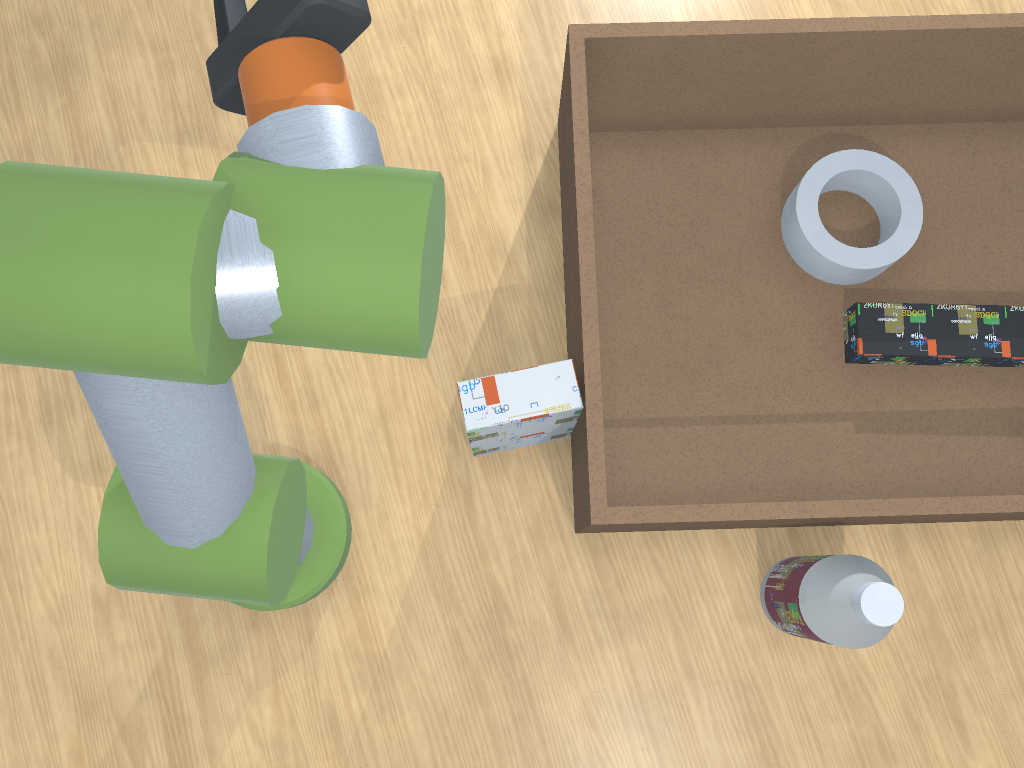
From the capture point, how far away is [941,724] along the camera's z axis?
810 mm

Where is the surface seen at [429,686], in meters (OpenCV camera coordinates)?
(-0.072, 0.265, 0.815)

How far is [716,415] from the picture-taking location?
85.9 centimetres

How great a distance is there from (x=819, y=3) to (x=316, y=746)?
86.0 centimetres

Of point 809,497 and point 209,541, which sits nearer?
point 209,541

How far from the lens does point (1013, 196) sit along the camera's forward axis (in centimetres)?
90.2

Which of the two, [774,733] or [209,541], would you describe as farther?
[774,733]

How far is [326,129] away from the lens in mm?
487

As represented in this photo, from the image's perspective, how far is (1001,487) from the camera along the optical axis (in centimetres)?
84.7

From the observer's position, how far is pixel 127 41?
93.4cm

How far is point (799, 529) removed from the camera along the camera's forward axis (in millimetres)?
842

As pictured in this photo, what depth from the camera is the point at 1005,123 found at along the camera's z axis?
91.7 centimetres

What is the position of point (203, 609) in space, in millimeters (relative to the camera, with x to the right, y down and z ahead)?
(-274, 200, 827)

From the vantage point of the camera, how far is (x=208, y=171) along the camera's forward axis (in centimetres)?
90.8

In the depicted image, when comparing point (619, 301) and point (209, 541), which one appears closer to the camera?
point (209, 541)

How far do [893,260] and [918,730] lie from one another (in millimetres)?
413

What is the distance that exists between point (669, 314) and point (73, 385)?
1.838ft

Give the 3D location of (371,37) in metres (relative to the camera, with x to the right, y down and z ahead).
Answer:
(-0.141, -0.348, 0.936)

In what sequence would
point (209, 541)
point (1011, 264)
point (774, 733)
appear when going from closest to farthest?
point (209, 541), point (774, 733), point (1011, 264)

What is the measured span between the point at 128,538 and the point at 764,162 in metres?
0.662

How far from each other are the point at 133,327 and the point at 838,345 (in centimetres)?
65.5

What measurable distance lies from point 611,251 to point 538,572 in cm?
30.9

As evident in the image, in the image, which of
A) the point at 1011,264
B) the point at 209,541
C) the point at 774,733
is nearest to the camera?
the point at 209,541
